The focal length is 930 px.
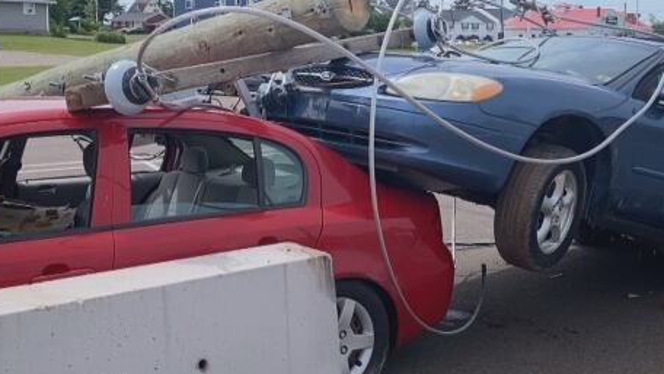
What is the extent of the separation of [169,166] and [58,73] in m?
1.66

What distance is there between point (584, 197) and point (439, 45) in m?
1.20

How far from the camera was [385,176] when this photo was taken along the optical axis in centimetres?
494

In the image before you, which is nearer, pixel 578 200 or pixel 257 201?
pixel 257 201

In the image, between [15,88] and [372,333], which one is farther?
[15,88]

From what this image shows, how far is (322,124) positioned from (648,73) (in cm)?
228

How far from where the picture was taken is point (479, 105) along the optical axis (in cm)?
482

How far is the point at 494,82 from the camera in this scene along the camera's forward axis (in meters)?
4.97

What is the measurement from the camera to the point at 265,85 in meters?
5.31

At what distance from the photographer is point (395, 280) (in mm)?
4476

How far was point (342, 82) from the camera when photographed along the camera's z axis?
5172mm

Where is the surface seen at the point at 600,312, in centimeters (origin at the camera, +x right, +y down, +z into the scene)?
(178, 83, 627)

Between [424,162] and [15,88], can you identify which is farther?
[15,88]

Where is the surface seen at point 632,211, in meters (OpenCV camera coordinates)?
(1.81, 0.15, 5.67)

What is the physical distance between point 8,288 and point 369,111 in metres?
2.29

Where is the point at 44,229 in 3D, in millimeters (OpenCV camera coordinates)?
(-1210, 177, 3922)

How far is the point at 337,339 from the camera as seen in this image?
379 cm

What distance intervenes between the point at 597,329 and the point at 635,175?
1002 millimetres

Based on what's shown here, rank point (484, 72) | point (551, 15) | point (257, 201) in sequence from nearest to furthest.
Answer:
point (257, 201) → point (484, 72) → point (551, 15)

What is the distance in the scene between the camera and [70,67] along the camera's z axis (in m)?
5.72

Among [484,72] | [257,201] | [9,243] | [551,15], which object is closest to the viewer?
[9,243]

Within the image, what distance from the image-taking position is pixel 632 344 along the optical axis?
5.60 meters

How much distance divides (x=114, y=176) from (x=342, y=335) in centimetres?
131
